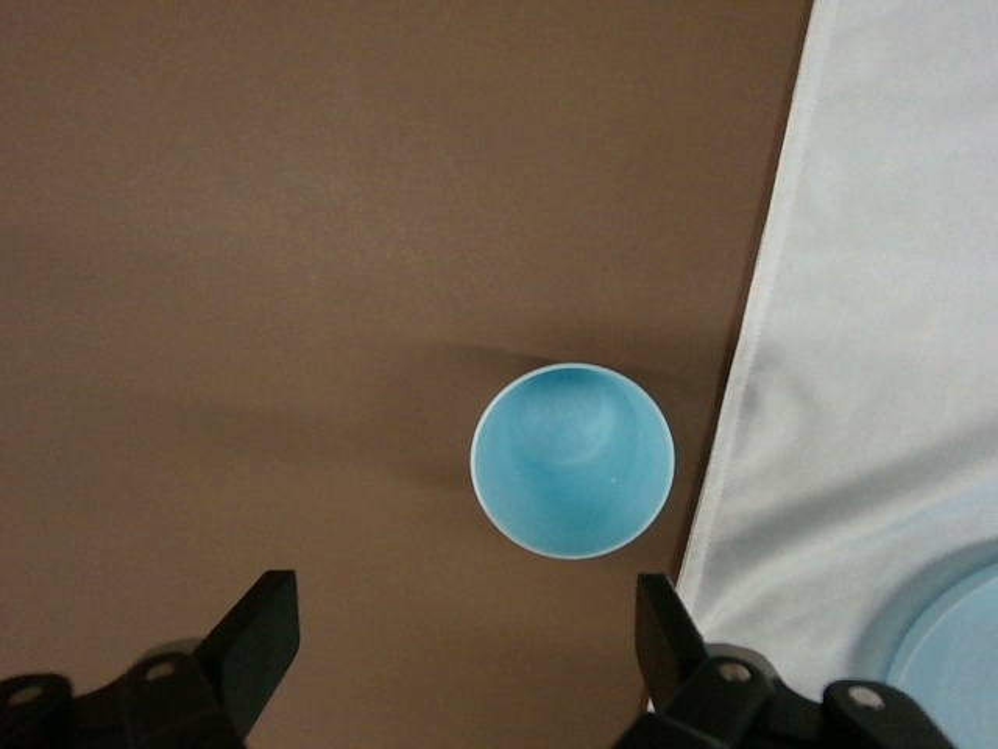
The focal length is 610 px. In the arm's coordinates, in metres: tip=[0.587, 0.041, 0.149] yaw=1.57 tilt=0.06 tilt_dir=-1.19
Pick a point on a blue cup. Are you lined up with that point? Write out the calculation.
Blue cup: at (573, 456)
Going straight down, the gripper lands at: (490, 505)
Gap right in the picture ≈ 0.038 m
Gap up in the picture ≈ 0.006 m
Picture right, in the arm's axes = (cos(yaw), sin(yaw)) = (cos(1.57), sin(1.57)) = (0.001, 1.000)
Picture up, in the arm's axes = (-sin(yaw), cos(yaw)) = (-1.000, 0.001)
Move = gap right * picture right + gap up * picture up = 0.038 * (0.001, 1.000) + 0.006 * (-1.000, 0.001) = (-0.006, 0.038) m
Target = tip + move = (0.587, 0.041) + (-0.006, 0.038) = (0.581, 0.079) m
Distance to move = sqrt((-0.006)^2 + 0.038^2) = 0.038 m
Lined up (within 0.02 m)? 0.038 >= 0.02, so no
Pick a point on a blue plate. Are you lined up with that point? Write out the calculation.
Blue plate: at (944, 663)
Going straight down, the gripper lands at: (490, 505)
Gap right in the picture ≈ 0.234 m
Gap up in the picture ≈ -0.110 m
Picture right, in the arm's axes = (cos(yaw), sin(yaw)) = (cos(1.57), sin(1.57)) = (0.001, 1.000)
Picture up, in the arm's axes = (-sin(yaw), cos(yaw)) = (-1.000, 0.001)
Move = gap right * picture right + gap up * picture up = 0.234 * (0.001, 1.000) + (-0.110) * (-1.000, 0.001) = (0.110, 0.234) m
Target = tip + move = (0.587, 0.041) + (0.110, 0.234) = (0.697, 0.275) m
Distance to move = sqrt(0.110^2 + 0.234^2) = 0.259 m
Lined up (within 0.02 m)? 0.259 >= 0.02, so no
